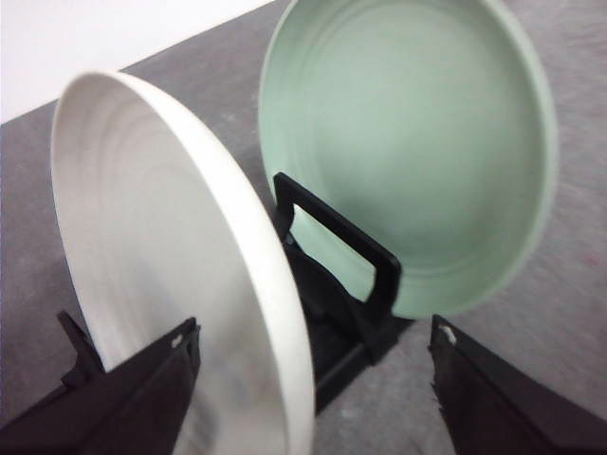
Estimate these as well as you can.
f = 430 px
[INFO] camera range to pixel 592,400 (inches): 10
[INFO] measured depth of pixel 231,204 (inches): 5
[INFO] distance between pixel 293,189 and pixel 10,331 (inches): 9
[INFO] pixel 531,18 depth (from camera) (inches): 22
